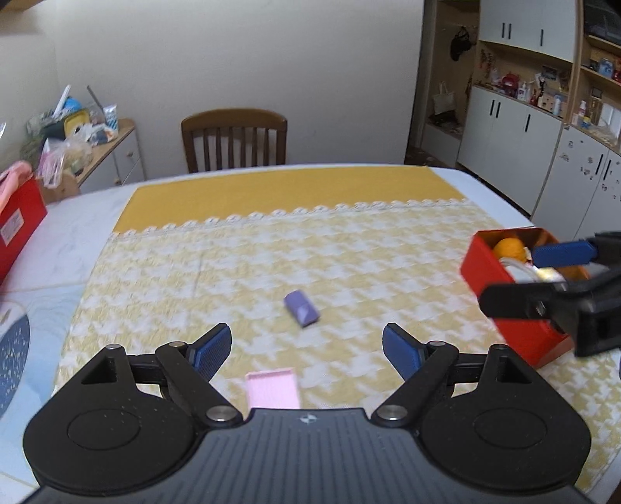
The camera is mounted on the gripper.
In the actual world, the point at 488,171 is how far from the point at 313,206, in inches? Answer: 92.7 inches
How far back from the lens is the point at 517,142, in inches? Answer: 67.0 inches
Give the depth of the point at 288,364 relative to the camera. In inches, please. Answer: 10.1 inches
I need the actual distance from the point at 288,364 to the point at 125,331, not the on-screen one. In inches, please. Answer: 7.2 inches
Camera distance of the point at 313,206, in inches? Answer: 18.7 inches
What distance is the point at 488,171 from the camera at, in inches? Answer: 82.6 inches
